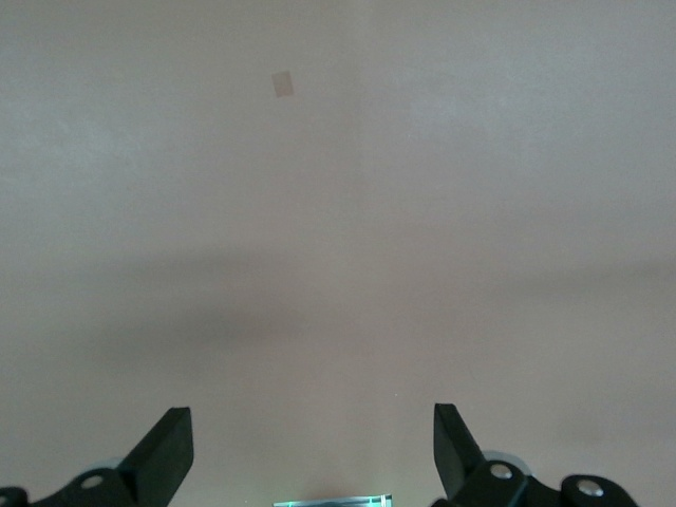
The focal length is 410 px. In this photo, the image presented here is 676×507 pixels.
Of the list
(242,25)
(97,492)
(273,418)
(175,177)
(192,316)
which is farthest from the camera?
(273,418)

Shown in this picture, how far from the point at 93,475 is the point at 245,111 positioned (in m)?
0.502

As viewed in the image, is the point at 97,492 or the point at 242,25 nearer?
the point at 97,492

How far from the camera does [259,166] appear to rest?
0.552 meters

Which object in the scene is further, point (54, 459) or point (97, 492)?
point (54, 459)

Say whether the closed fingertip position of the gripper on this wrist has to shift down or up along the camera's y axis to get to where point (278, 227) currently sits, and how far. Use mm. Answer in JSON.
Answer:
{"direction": "up", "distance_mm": 105}

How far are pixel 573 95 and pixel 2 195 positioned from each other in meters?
0.781

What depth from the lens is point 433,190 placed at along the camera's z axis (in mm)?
560

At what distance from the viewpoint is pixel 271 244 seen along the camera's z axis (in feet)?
1.888

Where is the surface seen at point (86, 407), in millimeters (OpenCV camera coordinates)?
(-397, 232, 630)

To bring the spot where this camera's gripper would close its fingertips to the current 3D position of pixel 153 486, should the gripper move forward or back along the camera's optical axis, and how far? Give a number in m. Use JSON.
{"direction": "back", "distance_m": 0.044}

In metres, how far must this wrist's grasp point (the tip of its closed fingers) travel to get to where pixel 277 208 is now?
0.428

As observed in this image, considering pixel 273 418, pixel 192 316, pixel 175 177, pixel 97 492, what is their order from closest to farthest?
1. pixel 97 492
2. pixel 175 177
3. pixel 192 316
4. pixel 273 418

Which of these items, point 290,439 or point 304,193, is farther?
point 290,439

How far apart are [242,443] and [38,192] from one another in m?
0.471

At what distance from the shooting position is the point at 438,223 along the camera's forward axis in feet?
1.870

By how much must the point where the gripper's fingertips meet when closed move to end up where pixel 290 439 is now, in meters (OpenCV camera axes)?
(-0.069, 0.226, 0.481)

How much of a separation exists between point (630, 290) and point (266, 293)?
0.530 meters

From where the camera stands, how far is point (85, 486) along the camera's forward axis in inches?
3.97

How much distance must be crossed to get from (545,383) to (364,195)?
0.402 metres

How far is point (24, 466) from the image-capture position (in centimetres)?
65.2

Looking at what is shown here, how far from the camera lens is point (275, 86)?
0.529 m

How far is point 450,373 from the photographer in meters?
0.621

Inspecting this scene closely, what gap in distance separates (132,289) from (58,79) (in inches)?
11.48

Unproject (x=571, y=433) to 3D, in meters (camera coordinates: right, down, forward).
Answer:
(0.367, 0.280, 0.646)

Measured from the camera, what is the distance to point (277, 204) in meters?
0.563

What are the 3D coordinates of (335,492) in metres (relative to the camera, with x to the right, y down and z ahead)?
(-0.010, 0.386, 0.669)
